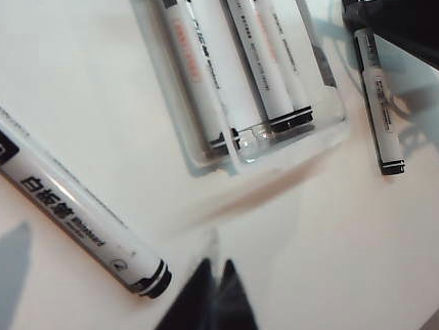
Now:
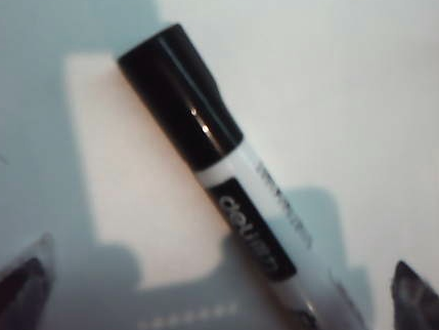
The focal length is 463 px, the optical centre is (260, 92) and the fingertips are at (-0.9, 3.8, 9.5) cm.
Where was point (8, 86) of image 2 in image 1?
out of view
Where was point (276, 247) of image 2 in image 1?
[1, 136]
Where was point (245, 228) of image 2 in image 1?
out of view
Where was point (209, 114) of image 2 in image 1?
out of view
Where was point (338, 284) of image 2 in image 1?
[54, 159]
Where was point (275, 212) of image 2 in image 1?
out of view
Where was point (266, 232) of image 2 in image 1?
out of view
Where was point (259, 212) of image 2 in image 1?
out of view
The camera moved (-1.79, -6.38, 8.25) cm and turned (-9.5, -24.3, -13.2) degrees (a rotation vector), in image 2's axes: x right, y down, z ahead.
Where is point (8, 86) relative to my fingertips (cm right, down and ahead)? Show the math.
Match in image 1: out of view, so can't triangulate
Depth ≈ 10.3 cm
Right of the camera = (x − centre x) × depth / focal length = (8 − 260) × 10.3 / 463 = -5.6 cm
Down from the camera = (y − centre y) × depth / focal length = (86 − 92) × 10.3 / 463 = -0.1 cm
Offset = (right, down, depth) − fingertips = (-5.6, -0.1, 10.3) − (-0.9, 3.8, 9.5) = (-4.7, -3.9, 0.8) cm
Is that point where the fingertips would close? no
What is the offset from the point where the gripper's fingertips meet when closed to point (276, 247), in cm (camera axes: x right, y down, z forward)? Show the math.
Match in image 1: (1, 136)
Lens distortion: small
Without the rotation = (1, 136) rotated by (9.5, 24.3, 13.2) degrees = (224, 26)
Shift in y = 26 − 247 = -221 px
Pixels from centre = 26 − 92 = -66 px
Depth = (focal length × move down − pixels from centre × move ahead) / shift = (463 × (-6.38) − (-66) × 8.25) / (-221) = (-2953.94 − (-544.5)) / (-221) = -2409.44 / (-221) = 10.9 cm
Right of the camera = (x − centre x) × depth / focal length = (276 − 260) × 10.9 / 463 = 0.4 cm
Down from the camera = (y − centre y) × depth / focal length = (247 − 92) × 10.9 / 463 = 3.6 cm
Offset = (right, down, depth) − fingertips = (0.4, 3.6, 10.9) − (-0.9, 3.8, 9.5) = (1.3, -0.2, 1.4) cm
Is that point where the fingertips would close? maybe
